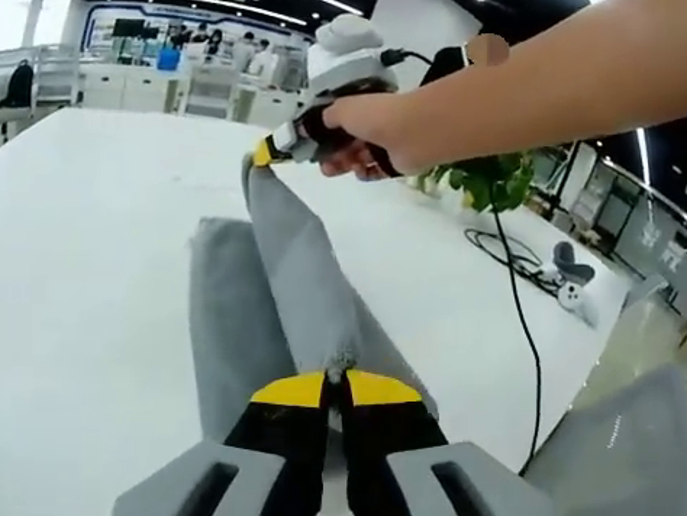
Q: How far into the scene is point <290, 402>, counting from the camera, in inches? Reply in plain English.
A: In this image, the depth of point <290, 402> is roughly 3.4 in.
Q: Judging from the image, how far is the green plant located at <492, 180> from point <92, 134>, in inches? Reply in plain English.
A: The real-world distance between the green plant located at <492, 180> and point <92, 134> is approximately 40.5 in.
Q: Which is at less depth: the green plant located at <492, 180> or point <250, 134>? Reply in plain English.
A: The nearer to the camera, of the green plant located at <492, 180> and point <250, 134>, is the green plant located at <492, 180>.
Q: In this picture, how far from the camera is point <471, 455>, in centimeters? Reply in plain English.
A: The z-distance from the camera to point <471, 455> is 5.5 cm.
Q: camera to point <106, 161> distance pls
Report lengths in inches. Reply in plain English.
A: Point <106, 161> sits 17.3 in from the camera.
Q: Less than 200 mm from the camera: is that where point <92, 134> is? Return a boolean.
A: False
